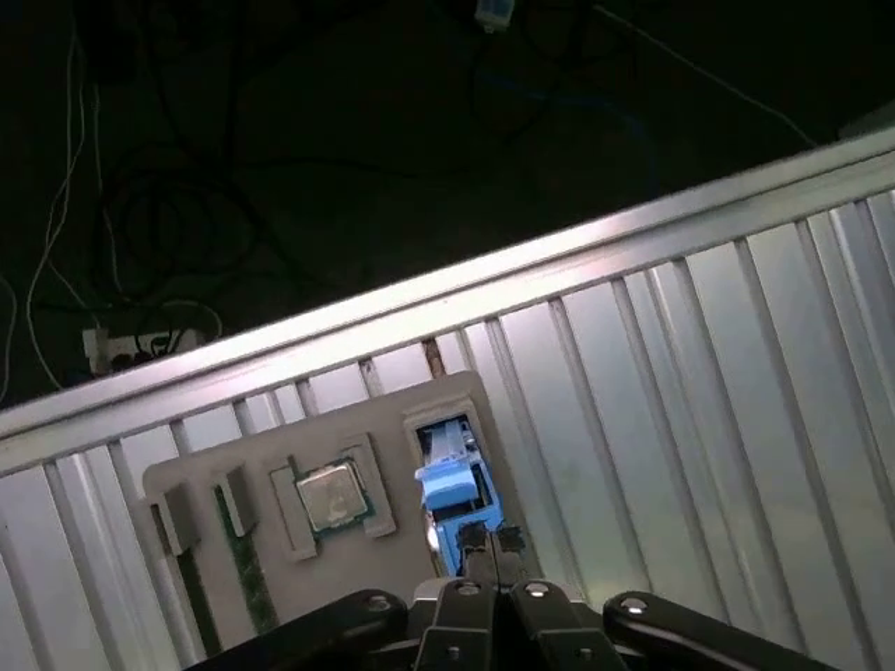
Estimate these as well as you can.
Suppose a sound pulse were emitted from the camera. Which would it hit later, the processor or the disk?
Answer: the processor
If a ripple spread out evenly in all directions from the camera, which object would it pass second, the disk or the processor?
Answer: the processor
